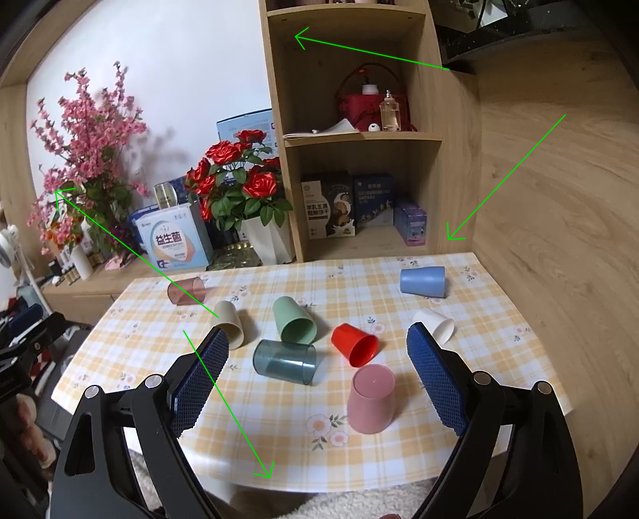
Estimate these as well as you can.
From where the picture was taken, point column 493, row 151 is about 46.3 centimeters away.
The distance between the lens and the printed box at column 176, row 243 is 80.4 centimeters.
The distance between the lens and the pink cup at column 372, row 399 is 25.0 centimeters.
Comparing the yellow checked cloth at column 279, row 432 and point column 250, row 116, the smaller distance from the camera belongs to the yellow checked cloth at column 279, row 432.
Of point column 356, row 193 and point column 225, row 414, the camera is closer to point column 225, row 414.
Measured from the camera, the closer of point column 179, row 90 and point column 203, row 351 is point column 203, row 351.
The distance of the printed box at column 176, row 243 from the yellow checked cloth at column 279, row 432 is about 75.0 centimeters.
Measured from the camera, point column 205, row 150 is 89.5 centimeters away.
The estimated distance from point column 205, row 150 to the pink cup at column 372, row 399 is 105.4 centimeters.
